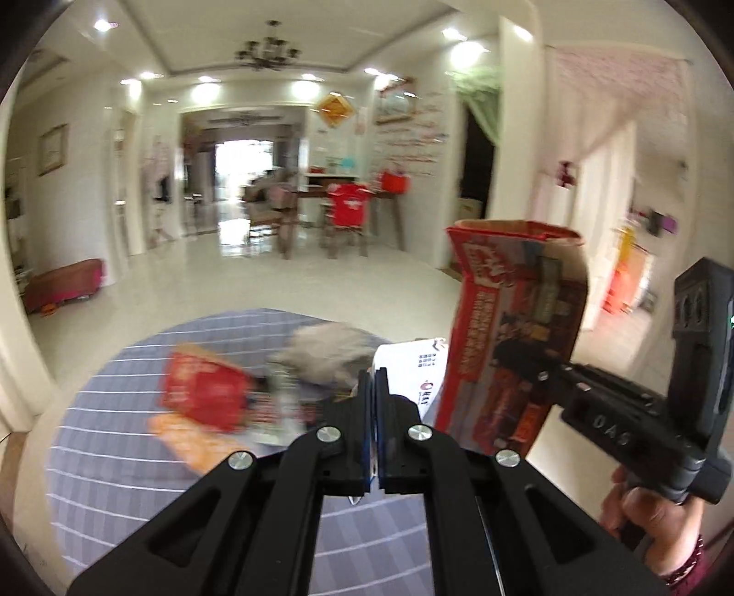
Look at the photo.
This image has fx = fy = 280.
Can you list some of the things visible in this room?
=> Tablecloth, packets, chairs, chandelier, curtains
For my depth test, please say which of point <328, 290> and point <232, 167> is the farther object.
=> point <232, 167>
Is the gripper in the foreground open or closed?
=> Nearly or fully closed
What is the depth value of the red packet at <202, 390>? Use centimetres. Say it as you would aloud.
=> twenty-three centimetres
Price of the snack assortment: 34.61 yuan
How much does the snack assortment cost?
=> The snack assortment costs 34.61 yuan.
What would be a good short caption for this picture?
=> Grippers at work in a bright home
